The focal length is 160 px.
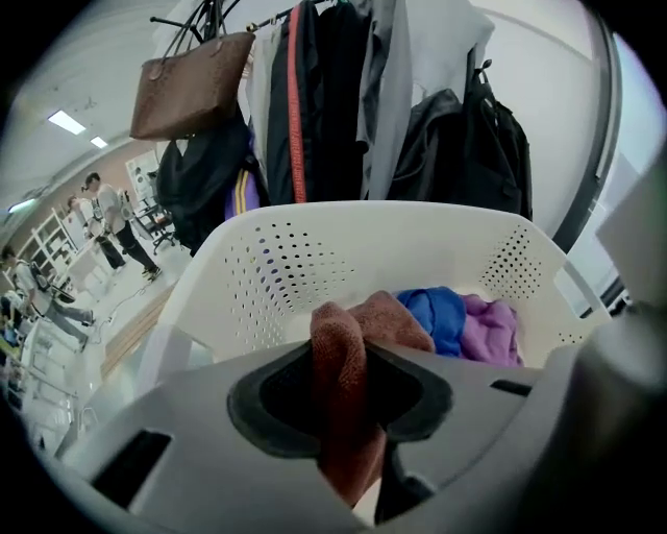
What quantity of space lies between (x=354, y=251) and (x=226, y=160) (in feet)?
1.480

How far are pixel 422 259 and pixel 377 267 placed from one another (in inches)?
2.04

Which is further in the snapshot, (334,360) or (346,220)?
(346,220)

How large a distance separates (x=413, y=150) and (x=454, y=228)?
27.9 centimetres

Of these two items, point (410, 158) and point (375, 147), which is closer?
point (375, 147)

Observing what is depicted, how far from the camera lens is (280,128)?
27.9cm

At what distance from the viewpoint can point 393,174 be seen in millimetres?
310

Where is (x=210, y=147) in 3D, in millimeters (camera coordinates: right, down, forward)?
(-322, -298, 279)

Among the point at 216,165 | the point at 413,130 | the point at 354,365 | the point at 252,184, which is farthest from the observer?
the point at 252,184

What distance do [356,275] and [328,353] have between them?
0.085 metres

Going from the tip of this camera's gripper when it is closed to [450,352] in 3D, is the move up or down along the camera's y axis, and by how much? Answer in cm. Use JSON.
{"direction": "down", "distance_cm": 3.6}

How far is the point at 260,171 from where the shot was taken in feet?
1.280

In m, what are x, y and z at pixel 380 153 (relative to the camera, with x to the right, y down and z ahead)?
(0.083, -0.208, 0.254)

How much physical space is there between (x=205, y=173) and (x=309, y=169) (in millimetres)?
280

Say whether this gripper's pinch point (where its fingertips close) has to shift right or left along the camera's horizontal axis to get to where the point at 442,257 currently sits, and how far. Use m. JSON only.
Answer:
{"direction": "right", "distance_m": 0.113}

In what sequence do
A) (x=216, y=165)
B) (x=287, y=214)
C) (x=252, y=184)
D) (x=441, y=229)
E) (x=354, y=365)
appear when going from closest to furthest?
(x=354, y=365) < (x=287, y=214) < (x=441, y=229) < (x=216, y=165) < (x=252, y=184)

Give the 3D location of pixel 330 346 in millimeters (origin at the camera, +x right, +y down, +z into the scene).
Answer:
(-4, 52, 93)

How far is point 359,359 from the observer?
0.088 meters

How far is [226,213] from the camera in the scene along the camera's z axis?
43.4cm

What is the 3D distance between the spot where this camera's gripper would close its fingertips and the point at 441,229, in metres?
0.133

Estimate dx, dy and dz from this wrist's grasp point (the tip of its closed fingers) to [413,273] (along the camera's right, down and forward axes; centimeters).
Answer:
(7.9, -4.3, 5.9)

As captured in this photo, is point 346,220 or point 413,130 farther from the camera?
point 413,130

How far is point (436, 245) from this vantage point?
148mm

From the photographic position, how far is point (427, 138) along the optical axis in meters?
0.260

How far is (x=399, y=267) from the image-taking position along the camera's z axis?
6.29 inches

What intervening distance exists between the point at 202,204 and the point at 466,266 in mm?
615

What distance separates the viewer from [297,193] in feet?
1.233
